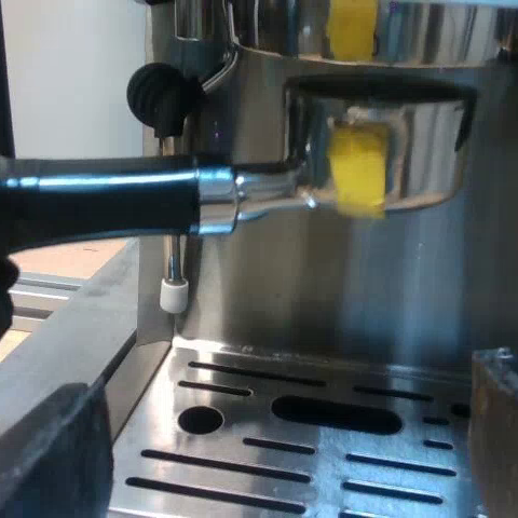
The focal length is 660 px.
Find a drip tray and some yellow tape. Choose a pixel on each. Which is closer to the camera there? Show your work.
Drip tray: pixel (229, 434), depth ~ 27.0 cm
Yellow tape: pixel (352, 22), depth ~ 17.2 cm
Comparison: 17.2 < 27.0
Closer to the camera: yellow tape
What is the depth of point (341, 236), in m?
0.30
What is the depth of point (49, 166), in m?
0.19
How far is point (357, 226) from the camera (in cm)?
29.5
